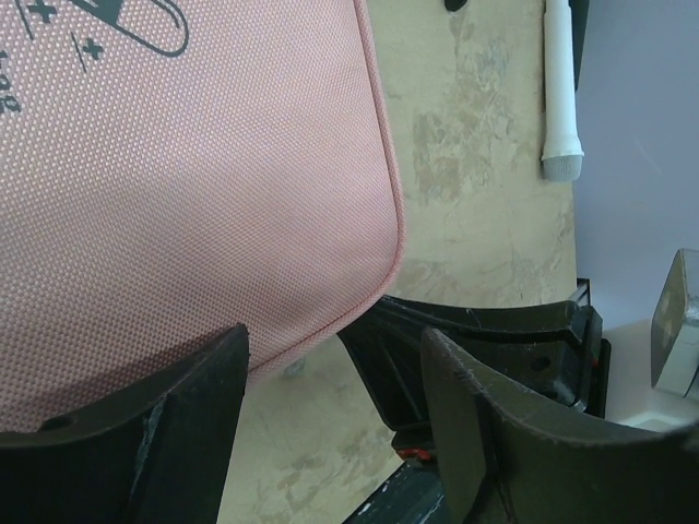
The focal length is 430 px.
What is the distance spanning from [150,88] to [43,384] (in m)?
0.08

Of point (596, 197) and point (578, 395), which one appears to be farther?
point (596, 197)

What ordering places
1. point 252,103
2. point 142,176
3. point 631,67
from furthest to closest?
point 631,67
point 252,103
point 142,176

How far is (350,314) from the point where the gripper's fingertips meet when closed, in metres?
0.03

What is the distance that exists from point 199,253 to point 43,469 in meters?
0.09

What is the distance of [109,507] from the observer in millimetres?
63

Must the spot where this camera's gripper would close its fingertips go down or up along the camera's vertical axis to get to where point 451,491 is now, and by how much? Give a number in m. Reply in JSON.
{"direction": "down", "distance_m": 0.031}

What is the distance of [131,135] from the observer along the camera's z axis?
11.7 cm

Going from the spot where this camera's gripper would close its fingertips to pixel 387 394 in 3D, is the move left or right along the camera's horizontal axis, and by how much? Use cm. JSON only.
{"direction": "right", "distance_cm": 2.4}

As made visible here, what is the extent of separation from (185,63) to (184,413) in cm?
10.1

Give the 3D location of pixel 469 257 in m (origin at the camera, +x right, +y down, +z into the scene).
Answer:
(0.116, -0.009, 0.440)

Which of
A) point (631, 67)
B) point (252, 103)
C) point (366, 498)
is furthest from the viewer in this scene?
point (631, 67)

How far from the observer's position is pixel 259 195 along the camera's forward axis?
148 mm

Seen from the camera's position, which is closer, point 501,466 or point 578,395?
point 501,466

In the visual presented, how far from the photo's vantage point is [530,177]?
0.54 meters

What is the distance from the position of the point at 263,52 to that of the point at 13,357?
11.8 centimetres

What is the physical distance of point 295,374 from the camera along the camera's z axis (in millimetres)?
286

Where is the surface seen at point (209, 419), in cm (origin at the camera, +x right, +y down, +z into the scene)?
(-3.7, 3.9, 10.6)

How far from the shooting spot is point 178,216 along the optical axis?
0.13 metres

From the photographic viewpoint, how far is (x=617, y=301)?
2.263 feet

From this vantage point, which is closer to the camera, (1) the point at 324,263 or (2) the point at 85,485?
(2) the point at 85,485

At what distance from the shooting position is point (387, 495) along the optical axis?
0.36 meters

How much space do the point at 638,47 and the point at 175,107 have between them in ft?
2.17

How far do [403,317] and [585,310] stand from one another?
0.266ft

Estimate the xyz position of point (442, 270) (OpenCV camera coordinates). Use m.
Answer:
(0.082, 0.004, 0.405)

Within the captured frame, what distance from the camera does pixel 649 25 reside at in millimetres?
551

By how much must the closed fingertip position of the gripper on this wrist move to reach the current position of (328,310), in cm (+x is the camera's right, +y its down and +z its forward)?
(-0.3, -0.6, 2.7)
